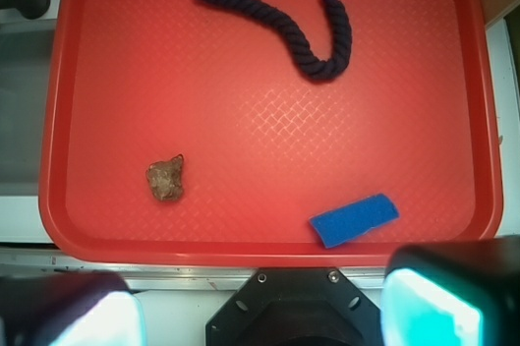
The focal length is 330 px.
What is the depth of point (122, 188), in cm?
29.0
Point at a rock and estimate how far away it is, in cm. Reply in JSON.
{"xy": [166, 178], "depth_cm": 25.9}
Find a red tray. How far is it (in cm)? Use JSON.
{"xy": [262, 251], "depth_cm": 27.5}
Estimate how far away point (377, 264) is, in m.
0.27
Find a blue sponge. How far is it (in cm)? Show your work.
Position in the image: (353, 218)
Endpoints: (349, 204), (360, 235)
Size in the image = √((360 − 349)² + (235 − 204)²) = 33 px
Actual size ≈ 2.7 cm
Distance from the camera = focal length × actual size / size in the image = 330 × 2.7 / 33 = 27.0 cm
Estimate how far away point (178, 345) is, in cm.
27.9
